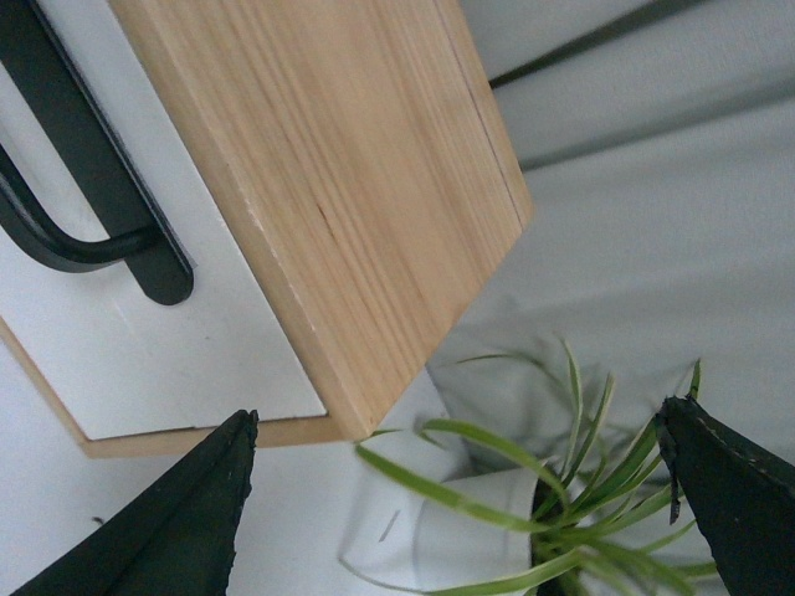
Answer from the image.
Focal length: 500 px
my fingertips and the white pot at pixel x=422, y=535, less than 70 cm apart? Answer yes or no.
Yes
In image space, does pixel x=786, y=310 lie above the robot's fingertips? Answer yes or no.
Yes
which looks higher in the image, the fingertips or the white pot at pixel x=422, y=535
The fingertips
